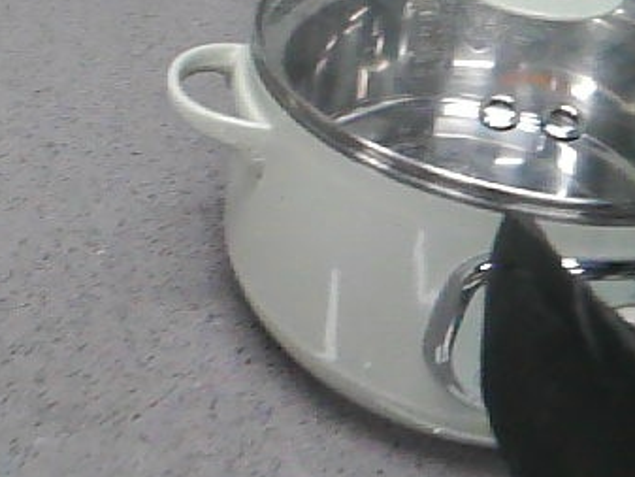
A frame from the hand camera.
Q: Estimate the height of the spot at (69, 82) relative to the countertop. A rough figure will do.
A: 0 millimetres
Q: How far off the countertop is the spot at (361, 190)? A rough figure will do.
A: 122 millimetres
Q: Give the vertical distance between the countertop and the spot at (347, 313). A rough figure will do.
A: 66 millimetres
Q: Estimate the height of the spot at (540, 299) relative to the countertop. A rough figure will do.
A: 252 millimetres
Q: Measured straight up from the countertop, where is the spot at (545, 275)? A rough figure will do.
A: 254 millimetres
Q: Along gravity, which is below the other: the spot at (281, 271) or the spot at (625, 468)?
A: the spot at (281, 271)
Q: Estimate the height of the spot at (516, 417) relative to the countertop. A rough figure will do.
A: 239 millimetres
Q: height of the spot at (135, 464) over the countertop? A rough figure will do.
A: 0 millimetres
